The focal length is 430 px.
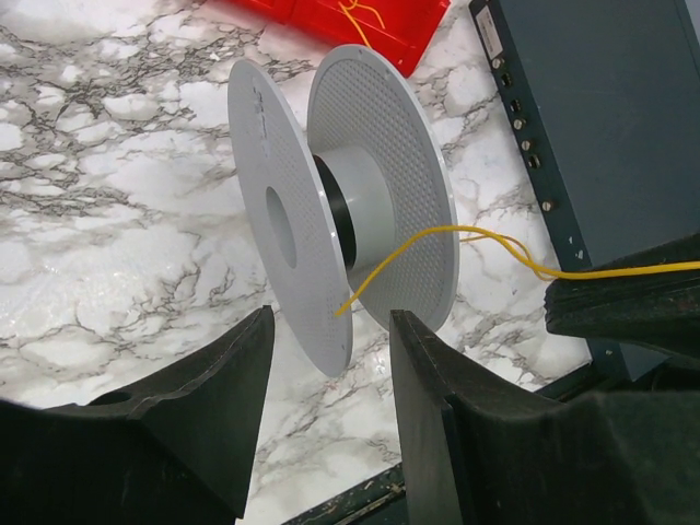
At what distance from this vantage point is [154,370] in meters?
0.335

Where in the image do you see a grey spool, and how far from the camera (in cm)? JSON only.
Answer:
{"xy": [377, 142], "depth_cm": 25.2}

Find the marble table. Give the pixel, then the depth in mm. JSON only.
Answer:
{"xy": [98, 164], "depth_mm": 334}

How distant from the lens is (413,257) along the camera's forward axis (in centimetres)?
25.5

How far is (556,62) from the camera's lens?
1.469ft

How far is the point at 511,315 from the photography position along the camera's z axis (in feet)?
1.485

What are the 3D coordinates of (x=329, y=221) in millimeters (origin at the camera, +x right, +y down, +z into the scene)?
(-10, -20, 184)

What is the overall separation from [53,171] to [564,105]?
478 millimetres

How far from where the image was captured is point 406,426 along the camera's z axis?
117 millimetres

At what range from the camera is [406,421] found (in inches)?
4.59

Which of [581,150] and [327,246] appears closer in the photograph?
[327,246]

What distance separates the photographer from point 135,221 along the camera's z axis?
0.340 meters

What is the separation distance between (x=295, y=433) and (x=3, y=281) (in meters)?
0.251

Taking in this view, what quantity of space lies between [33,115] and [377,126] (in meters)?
0.271

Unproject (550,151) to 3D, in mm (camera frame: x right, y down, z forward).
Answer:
(203, -120, 438)

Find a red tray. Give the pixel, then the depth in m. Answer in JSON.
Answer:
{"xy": [317, 24], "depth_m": 0.369}

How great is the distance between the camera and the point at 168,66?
35.9 centimetres

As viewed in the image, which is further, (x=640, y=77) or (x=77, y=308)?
(x=640, y=77)

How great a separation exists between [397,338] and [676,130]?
556 mm

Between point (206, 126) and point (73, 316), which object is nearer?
point (73, 316)
